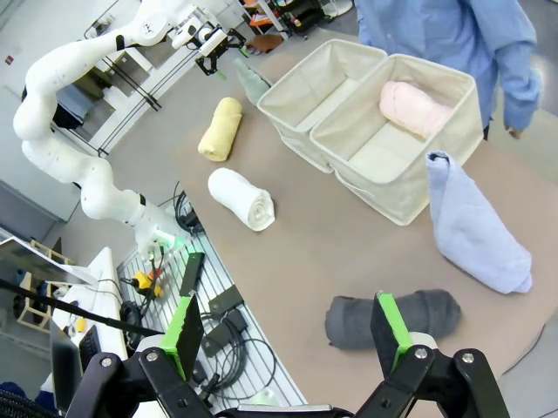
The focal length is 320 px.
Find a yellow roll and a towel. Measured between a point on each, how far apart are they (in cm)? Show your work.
Yellow roll: at (215, 143), depth ≈ 88.9 cm
Towel: at (472, 235), depth ≈ 39.9 cm
Gap across the image ≈ 52.0 cm
Depth gap = 88.9 - 39.9 = 49.0 cm
Distance = √(gap across the image² + depth gap²) = √(52.0² + 49.0²) = 71.4 cm
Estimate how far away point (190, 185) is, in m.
0.980
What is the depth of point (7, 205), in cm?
339.4
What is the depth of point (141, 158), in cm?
330.3
